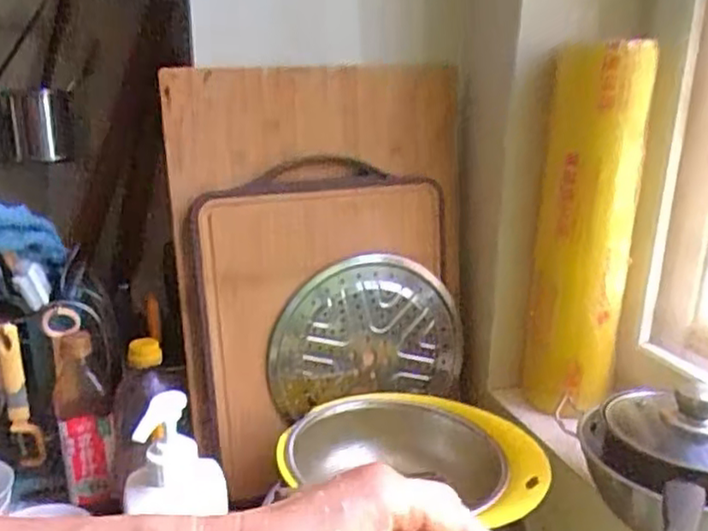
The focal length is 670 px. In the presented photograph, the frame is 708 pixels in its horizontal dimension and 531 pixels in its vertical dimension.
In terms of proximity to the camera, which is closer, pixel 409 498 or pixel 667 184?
pixel 409 498

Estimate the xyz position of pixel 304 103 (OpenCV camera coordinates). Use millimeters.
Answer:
(-55, -178, 748)

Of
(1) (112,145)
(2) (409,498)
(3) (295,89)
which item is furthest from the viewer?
(1) (112,145)

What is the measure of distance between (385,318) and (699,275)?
389 mm

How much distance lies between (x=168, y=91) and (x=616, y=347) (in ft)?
1.94

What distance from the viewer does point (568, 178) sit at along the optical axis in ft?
2.44

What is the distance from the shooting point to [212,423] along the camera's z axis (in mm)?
850

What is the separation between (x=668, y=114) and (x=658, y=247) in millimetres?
157

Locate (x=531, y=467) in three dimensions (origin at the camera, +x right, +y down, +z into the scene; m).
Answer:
(0.165, 0.188, 0.619)

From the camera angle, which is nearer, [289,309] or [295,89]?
[295,89]

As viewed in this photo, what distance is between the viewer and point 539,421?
808 millimetres

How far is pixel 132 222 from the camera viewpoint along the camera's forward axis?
100.4 centimetres

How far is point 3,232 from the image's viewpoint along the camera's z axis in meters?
0.74

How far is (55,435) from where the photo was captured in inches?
32.71

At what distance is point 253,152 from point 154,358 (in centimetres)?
28.5

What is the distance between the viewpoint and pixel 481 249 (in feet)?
3.04

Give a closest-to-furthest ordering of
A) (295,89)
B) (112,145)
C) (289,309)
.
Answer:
(295,89), (289,309), (112,145)

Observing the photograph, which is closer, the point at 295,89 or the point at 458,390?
the point at 295,89

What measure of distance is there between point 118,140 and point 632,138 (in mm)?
632

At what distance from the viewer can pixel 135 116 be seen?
0.84 m

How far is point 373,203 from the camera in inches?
31.59

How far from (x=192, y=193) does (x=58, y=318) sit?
226mm

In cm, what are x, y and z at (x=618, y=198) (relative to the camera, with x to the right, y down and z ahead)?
(29.1, -7.3, 74.7)
